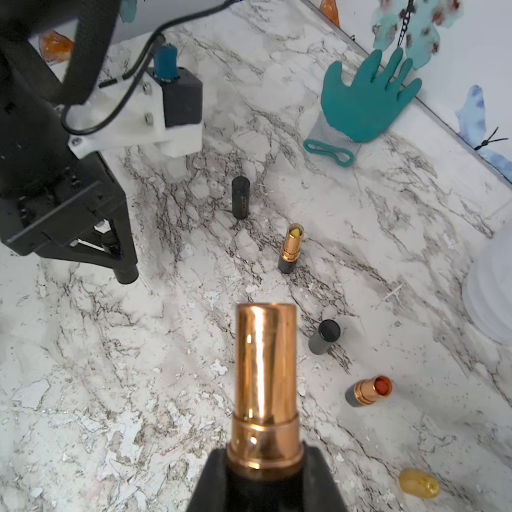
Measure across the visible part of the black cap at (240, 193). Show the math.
Actual size ~ 4.7 cm
Edge pixels: (240, 176), (240, 219)
Size in the image = 219 - 176 = 43 px
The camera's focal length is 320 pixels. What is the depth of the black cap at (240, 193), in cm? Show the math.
Depth = focal length * actual size / size in the image = 320 * 4.7 / 43 = 35.0 cm
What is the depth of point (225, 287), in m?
0.34
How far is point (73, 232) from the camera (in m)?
0.18
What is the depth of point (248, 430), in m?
0.08
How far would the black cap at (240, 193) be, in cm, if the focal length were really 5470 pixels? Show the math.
Depth = focal length * actual size / size in the image = 5470 * 4.7 / 43 = 597.9 cm
